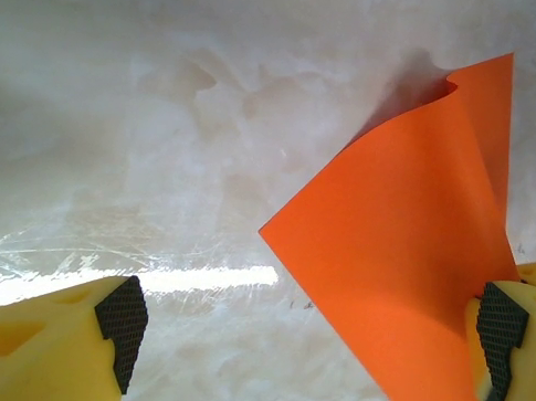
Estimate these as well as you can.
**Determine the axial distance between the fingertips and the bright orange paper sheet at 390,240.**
Roughly 9 cm

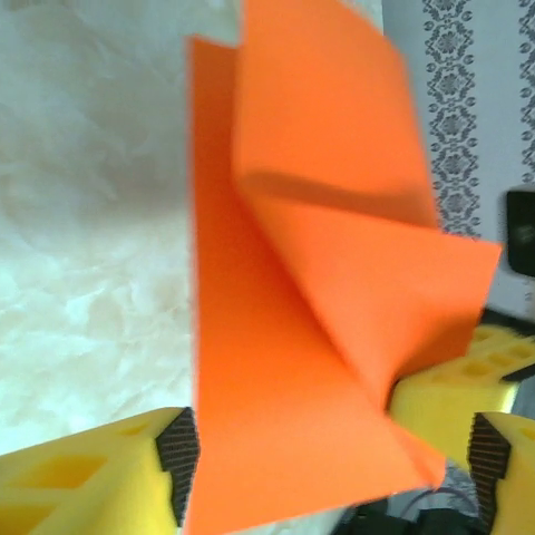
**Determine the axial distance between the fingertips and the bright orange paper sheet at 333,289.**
Roughly 5 cm

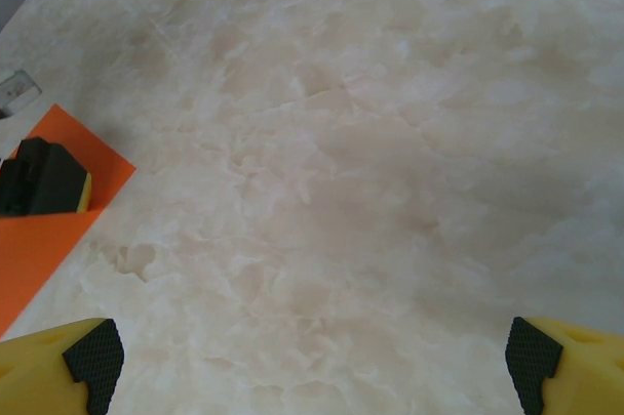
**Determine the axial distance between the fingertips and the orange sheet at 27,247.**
Roughly 22 cm

